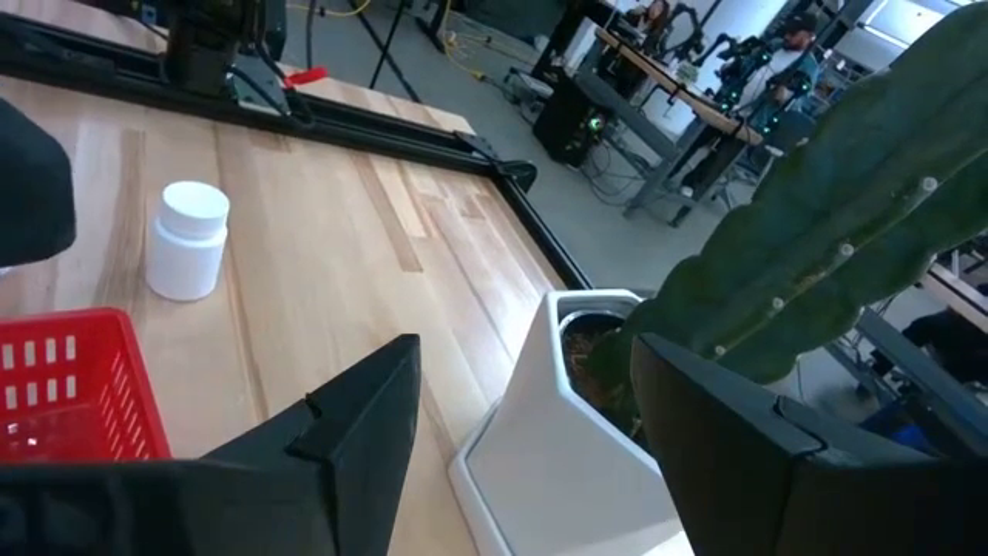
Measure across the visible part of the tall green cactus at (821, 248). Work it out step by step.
Physical size: about 6.4 cm
Opposite edges: (769, 176), (863, 304)
Size in pixels = sqrt((863 - 769)^2 + (304 - 176)^2) = 159 px
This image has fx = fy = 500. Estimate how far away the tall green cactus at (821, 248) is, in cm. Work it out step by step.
Depth = focal length * physical size / size in pixels = 500 * 6.4 / 159 = 20.1 cm
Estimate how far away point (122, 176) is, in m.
0.378
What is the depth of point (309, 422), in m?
0.066
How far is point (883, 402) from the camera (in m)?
2.396
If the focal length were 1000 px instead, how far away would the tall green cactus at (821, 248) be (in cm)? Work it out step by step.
Depth = focal length * physical size / size in pixels = 1000 * 6.4 / 159 = 40.3 cm
